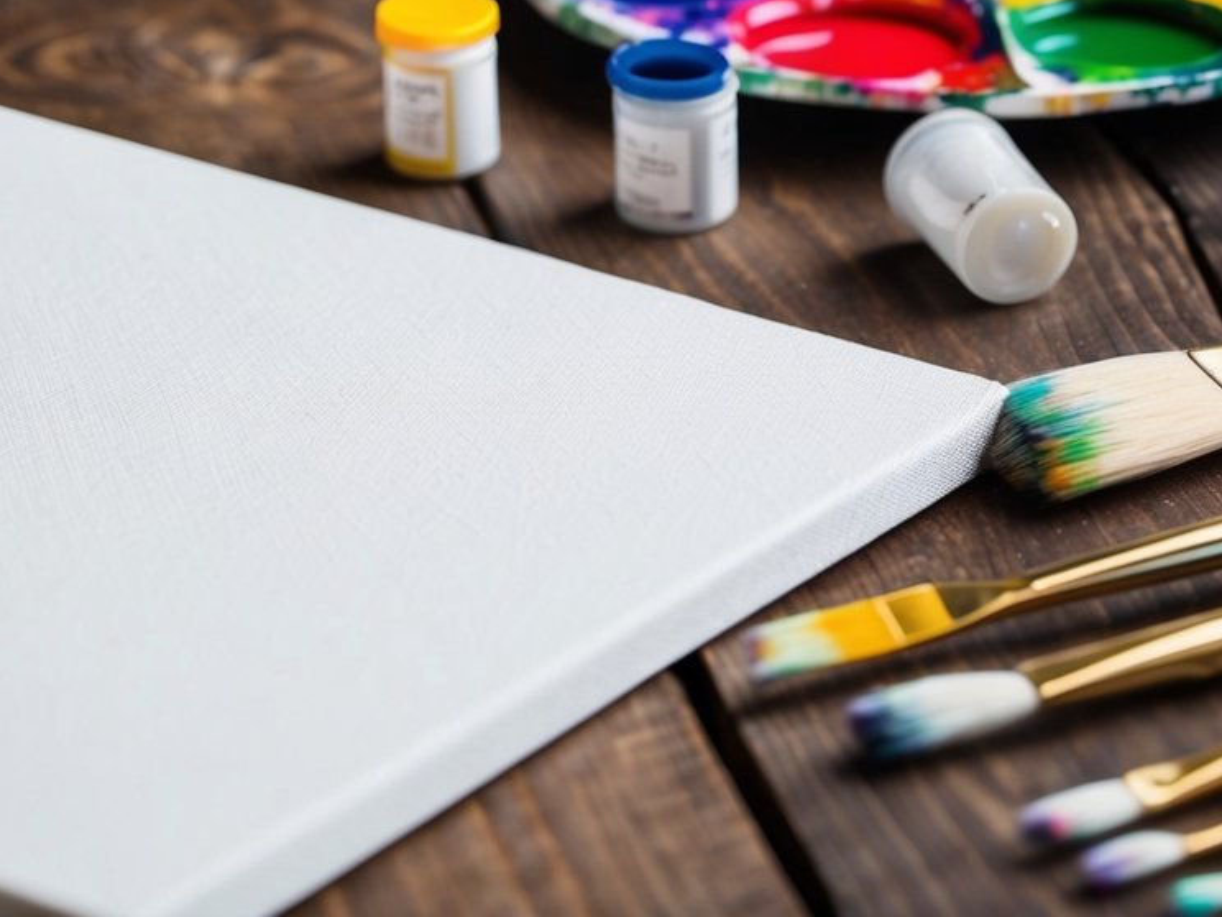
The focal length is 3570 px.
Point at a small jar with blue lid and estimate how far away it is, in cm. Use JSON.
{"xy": [672, 133], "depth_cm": 57.5}
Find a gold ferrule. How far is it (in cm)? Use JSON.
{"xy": [1194, 548], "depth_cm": 49.1}
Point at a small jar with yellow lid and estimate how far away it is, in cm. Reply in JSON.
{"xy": [439, 81], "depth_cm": 59.0}
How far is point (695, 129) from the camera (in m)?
0.574
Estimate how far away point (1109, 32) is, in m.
0.624
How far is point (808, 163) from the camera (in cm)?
60.4
